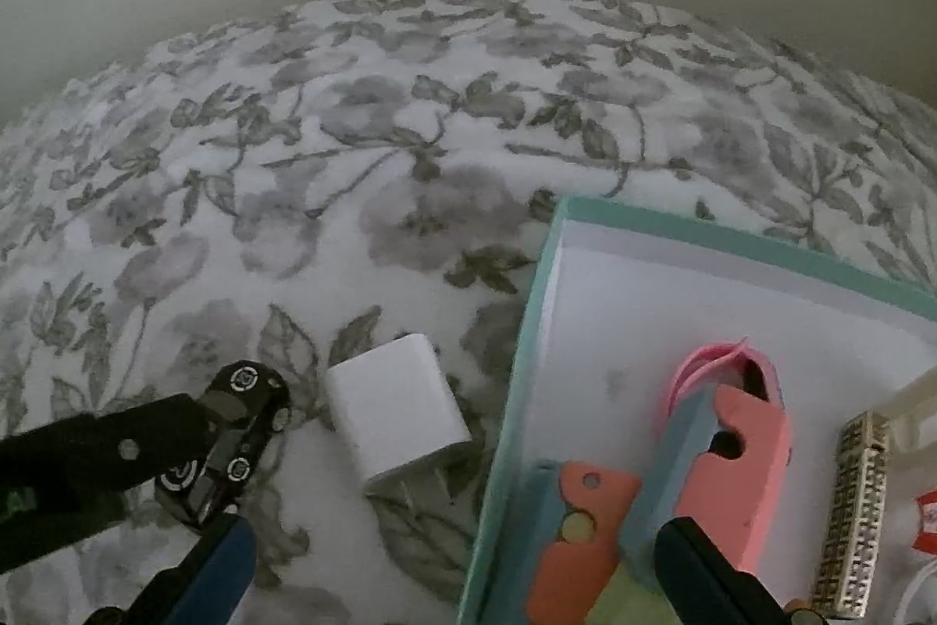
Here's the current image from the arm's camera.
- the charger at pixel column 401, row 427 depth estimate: 15 cm
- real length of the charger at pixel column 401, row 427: 6 cm
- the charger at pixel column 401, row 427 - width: 4 cm
